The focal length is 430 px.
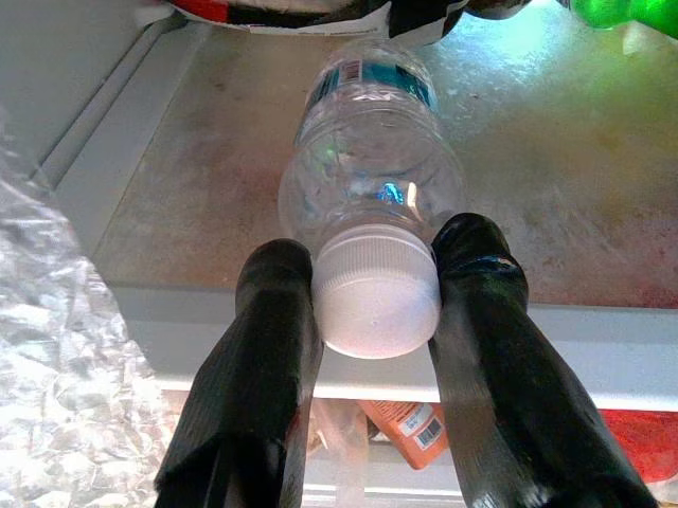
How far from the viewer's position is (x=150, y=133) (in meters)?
0.214

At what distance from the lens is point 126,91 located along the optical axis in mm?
233

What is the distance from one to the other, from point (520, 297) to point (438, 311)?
0.016 metres

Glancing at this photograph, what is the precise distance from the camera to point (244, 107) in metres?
0.232

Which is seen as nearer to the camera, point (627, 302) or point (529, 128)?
point (627, 302)

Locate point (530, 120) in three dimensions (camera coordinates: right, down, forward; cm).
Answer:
(10.7, -7.4, 24.4)

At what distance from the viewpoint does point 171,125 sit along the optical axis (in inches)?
8.67

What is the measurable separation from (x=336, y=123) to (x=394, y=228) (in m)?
0.064

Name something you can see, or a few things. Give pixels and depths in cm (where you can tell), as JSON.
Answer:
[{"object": "clear plastic water bottle", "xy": [371, 181]}, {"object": "white cap", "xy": [379, 302], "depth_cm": 8.7}]

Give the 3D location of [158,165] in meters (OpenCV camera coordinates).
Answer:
(-0.087, -0.040, 0.201)

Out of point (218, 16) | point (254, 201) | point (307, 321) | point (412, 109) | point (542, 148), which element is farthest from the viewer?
point (218, 16)

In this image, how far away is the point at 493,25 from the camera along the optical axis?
1.032 ft

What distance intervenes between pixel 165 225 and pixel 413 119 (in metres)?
0.108

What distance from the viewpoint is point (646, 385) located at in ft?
0.429

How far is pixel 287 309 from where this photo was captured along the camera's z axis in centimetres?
7.7

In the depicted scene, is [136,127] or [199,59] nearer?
[136,127]

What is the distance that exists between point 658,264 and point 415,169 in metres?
0.123

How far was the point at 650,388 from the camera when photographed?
0.427 ft
